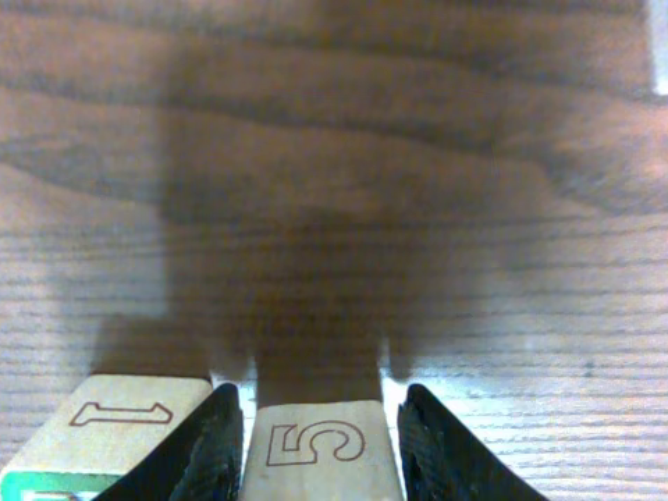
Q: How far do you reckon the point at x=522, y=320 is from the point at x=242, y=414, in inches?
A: Best guess: 2.6 inches.
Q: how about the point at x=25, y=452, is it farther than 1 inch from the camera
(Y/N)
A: Y.
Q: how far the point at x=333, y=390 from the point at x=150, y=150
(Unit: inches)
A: 2.6 inches
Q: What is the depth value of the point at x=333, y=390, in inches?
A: Roughly 4.1 inches from the viewpoint.
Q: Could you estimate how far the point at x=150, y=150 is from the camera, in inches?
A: Close to 3.5 inches.
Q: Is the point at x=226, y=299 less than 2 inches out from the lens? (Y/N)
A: N.
